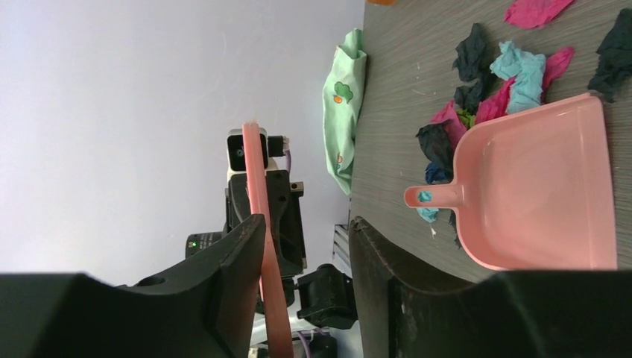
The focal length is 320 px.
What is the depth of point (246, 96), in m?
0.74
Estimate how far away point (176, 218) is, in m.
0.74
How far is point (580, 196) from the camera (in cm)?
24.5
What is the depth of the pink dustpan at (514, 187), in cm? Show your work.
Real span ≈ 20.1 cm
Opposite edges: (404, 196), (612, 180)
Span in the image = √((612 - 404)² + (196 - 180)²) = 209 px
Depth = focal length × real span / span in the image = 320 × 20.1 / 209 = 30.8 cm
